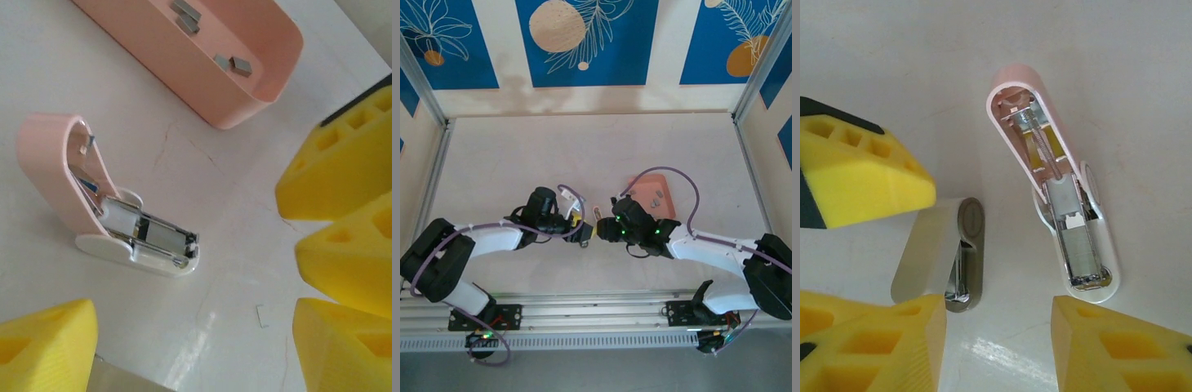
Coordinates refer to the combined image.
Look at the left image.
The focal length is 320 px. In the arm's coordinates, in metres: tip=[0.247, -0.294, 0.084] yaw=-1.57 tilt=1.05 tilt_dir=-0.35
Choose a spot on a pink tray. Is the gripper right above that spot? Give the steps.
Pink tray: pixel (197, 78)
Where the gripper would land: (117, 334)
Offset right in the image ≈ 0.026 m
Offset up in the image ≈ 0.149 m
Image right, in the arm's axes = (cos(yaw), sin(yaw)) = (cos(-1.57), sin(-1.57)) = (0.001, -1.000)
Image up, in the arm's axes = (-sin(yaw), cos(yaw)) = (1.000, 0.001)
Move = offset right × image right + offset up × image up = 0.026 × (0.001, -1.000) + 0.149 × (1.000, 0.001) = (0.149, -0.026) m
Target = tip + move = (0.247, -0.294) + (0.149, -0.026) = (0.396, -0.320) m
Length of the move = √(0.149² + (-0.026)²) = 0.151 m
Lined up (within 0.02 m)? 0.151 ≥ 0.02, so no
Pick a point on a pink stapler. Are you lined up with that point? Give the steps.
Pink stapler: pixel (108, 213)
Where the gripper would land: (117, 334)
Offset right in the image ≈ -0.017 m
Offset up in the image ≈ 0.048 m
Image right, in the arm's axes = (cos(yaw), sin(yaw)) = (cos(-1.57), sin(-1.57)) = (0.001, -1.000)
Image up, in the arm's axes = (-sin(yaw), cos(yaw)) = (1.000, 0.001)
Move = offset right × image right + offset up × image up = -0.017 × (0.001, -1.000) + 0.048 × (1.000, 0.001) = (0.048, 0.017) m
Target = tip + move = (0.247, -0.294) + (0.048, 0.017) = (0.295, -0.277) m
Length of the move = √(0.048² + 0.017²) = 0.051 m
Lined up (within 0.02 m)? 0.051 ≥ 0.02, so no
